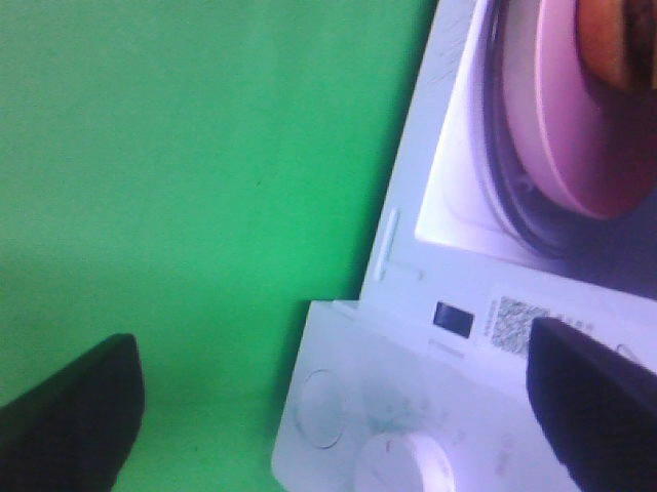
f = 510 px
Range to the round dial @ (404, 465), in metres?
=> 0.188 meters
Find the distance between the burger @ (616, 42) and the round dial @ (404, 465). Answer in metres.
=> 0.254 meters
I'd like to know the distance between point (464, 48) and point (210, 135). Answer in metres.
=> 0.131 meters
